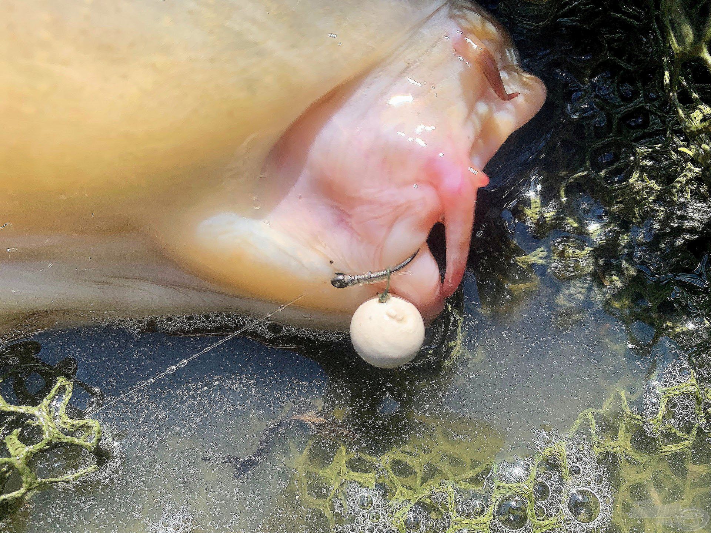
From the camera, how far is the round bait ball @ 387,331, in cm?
15 centimetres

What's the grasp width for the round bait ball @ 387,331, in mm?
15 millimetres

